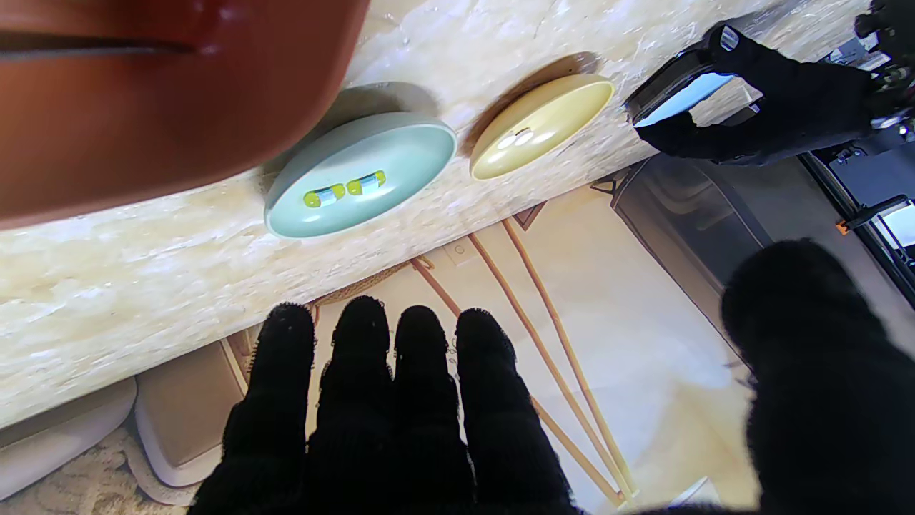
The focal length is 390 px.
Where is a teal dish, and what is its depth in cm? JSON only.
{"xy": [373, 162], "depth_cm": 19.6}
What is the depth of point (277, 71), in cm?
8.5
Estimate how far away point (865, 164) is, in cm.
112.6
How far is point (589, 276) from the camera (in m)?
0.647
